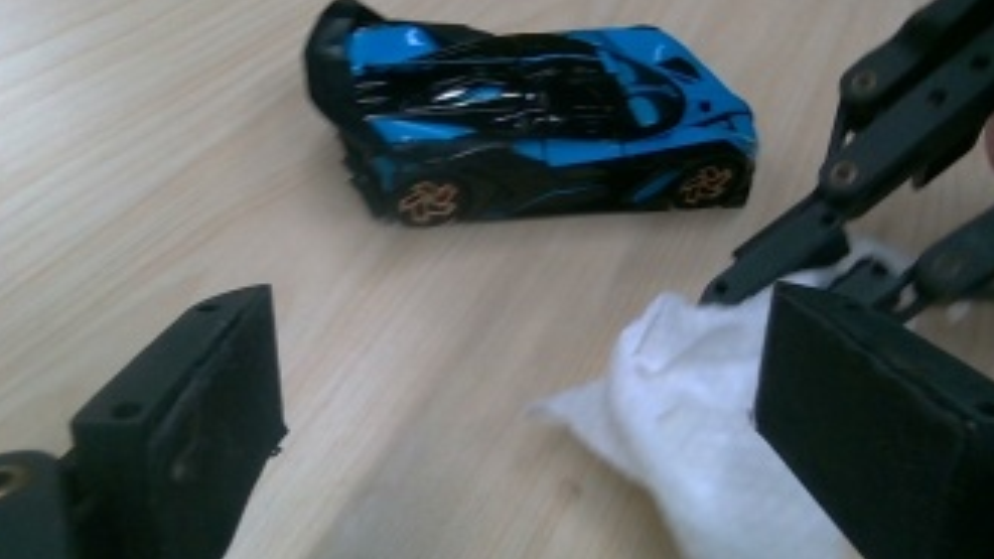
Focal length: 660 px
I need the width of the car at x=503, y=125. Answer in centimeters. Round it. 6 centimeters
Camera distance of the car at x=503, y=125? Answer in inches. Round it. 7 inches
